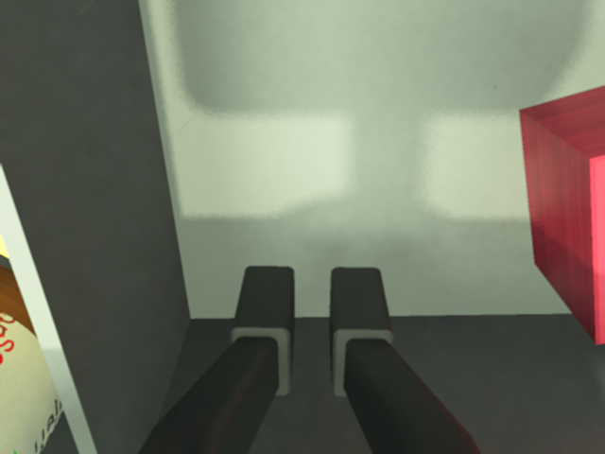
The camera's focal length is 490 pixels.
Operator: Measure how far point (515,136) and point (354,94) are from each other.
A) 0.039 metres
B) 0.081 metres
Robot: A)
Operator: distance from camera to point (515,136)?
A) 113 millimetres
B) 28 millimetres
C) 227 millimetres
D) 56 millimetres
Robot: A)
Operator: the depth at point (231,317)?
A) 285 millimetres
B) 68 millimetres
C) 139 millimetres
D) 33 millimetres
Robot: C)
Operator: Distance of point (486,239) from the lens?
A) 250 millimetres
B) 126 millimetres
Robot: B)
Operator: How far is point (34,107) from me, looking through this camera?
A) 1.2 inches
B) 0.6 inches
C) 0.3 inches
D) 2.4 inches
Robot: D)
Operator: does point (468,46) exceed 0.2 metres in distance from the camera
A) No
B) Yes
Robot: A)
